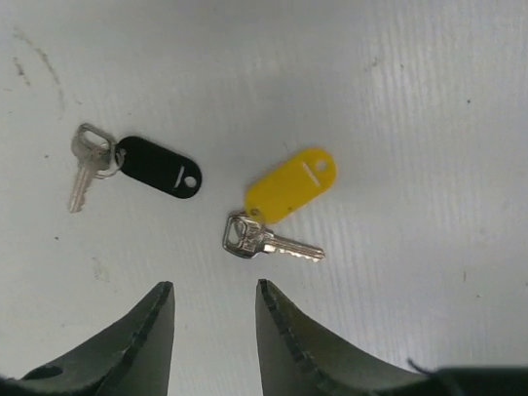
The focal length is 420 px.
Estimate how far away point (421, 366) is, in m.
0.231
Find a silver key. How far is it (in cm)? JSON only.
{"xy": [249, 241], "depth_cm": 22.3}
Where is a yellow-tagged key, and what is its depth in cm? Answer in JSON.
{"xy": [301, 179], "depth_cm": 20.3}
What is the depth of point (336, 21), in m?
0.176
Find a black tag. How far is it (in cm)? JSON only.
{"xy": [161, 168], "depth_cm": 21.6}
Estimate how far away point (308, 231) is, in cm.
21.5
